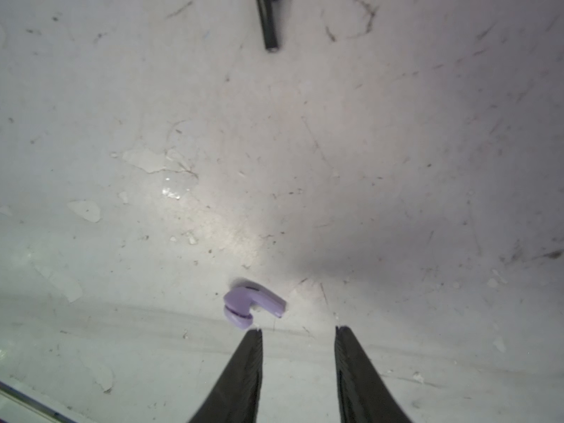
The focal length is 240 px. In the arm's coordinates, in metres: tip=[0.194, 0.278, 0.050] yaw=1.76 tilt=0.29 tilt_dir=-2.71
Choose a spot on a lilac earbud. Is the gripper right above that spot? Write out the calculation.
Lilac earbud: at (252, 301)
Where the gripper would land: (298, 292)
Error right in the picture ≈ -0.026 m
Error up in the picture ≈ -0.006 m
Picture right, in the arm's axes = (cos(yaw), sin(yaw)) = (cos(1.76), sin(1.76)) = (-0.188, 0.982)
Picture up, in the arm's axes = (-sin(yaw), cos(yaw)) = (-0.982, -0.188)
Move = error right × picture right + error up × picture up = -0.026 × (-0.188, 0.982) + (-0.006) × (-0.982, -0.188) = (0.011, -0.024) m
Target = tip + move = (0.194, 0.278) + (0.011, -0.024) = (0.205, 0.254) m
Distance to move = √(0.011² + (-0.024)²) = 0.026 m
Lined up (within 0.02 m)? 0.026 ≥ 0.02, so no
